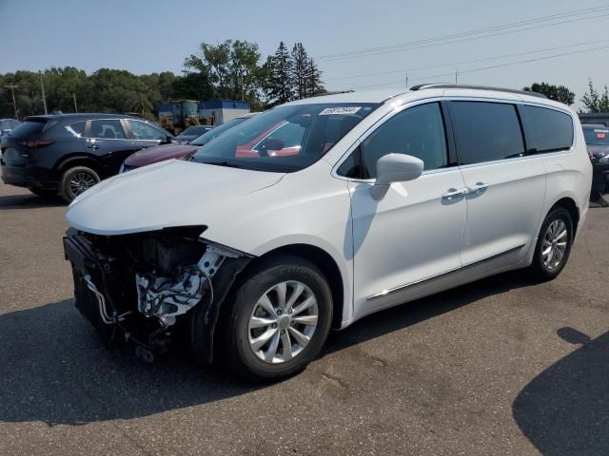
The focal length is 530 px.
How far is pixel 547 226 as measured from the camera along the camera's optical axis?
16.1ft

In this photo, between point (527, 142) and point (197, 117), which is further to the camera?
point (197, 117)

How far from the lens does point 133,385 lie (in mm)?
3182

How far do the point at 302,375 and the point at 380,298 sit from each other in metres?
0.74

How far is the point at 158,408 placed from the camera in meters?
2.95

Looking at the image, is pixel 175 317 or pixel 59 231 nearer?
pixel 175 317

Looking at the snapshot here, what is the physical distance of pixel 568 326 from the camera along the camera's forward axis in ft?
13.7

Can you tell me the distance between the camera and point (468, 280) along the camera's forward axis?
4.28 meters

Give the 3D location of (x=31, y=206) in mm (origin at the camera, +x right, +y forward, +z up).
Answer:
(-5072, 9883, 398)

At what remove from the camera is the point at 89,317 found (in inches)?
132

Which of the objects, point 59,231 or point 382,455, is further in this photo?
point 59,231

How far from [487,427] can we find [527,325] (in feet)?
5.25

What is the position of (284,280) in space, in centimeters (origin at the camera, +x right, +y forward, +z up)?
(-11, 310, -31)

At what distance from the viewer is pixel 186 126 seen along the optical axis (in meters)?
40.7

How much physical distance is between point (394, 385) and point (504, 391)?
0.65m

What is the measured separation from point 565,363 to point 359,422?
163 centimetres

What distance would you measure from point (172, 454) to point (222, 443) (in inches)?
9.5

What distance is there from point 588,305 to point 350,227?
2638mm

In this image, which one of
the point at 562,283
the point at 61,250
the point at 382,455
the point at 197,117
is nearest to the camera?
the point at 382,455

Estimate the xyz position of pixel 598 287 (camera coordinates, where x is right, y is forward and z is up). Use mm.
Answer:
(2832, 5125, -574)

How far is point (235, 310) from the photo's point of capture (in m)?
2.95

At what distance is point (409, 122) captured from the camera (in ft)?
12.6

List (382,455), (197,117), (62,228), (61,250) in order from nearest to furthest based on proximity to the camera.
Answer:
1. (382,455)
2. (61,250)
3. (62,228)
4. (197,117)
